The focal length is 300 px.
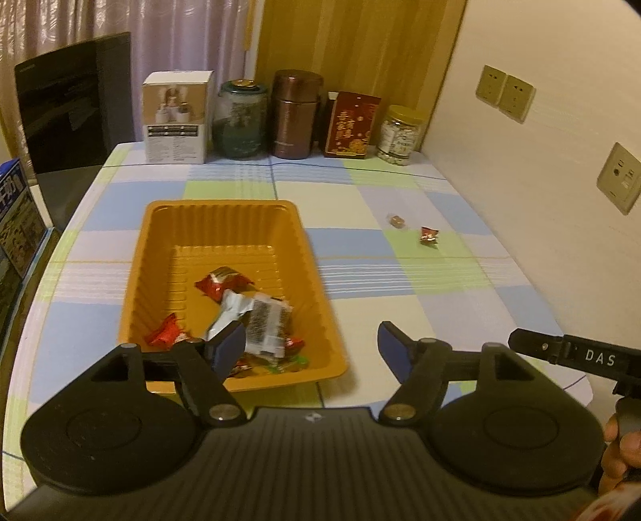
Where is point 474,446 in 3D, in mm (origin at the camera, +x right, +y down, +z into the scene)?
(33, 39, 44)

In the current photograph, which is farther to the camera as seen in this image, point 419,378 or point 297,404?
point 297,404

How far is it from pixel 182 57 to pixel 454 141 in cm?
129.1

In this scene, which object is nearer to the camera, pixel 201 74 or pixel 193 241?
pixel 193 241

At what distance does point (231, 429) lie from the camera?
0.177 ft

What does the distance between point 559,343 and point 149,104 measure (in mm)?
679

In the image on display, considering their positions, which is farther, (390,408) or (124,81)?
(124,81)

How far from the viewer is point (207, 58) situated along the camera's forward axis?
3.776ft

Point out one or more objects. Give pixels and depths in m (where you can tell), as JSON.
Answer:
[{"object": "brown canister", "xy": [295, 114], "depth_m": 0.594}, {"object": "glass jar", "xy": [239, 118]}, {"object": "clear jar", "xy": [401, 134]}, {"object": "orange tray", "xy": [168, 257], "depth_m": 0.389}, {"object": "white box", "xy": [176, 116], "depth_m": 0.502}, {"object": "table", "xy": [441, 305], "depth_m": 0.414}]

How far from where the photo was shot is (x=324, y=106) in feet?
2.13

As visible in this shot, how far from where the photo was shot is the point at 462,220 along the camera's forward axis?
60.1cm

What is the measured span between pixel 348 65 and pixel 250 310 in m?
0.62

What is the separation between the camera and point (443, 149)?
0.74 metres

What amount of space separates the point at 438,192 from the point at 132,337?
0.68 m

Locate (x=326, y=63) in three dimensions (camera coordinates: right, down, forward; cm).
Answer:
(3.5, -45.0, 60.9)

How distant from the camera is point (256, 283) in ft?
1.29

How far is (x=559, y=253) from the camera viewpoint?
420mm

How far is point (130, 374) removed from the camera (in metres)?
0.07
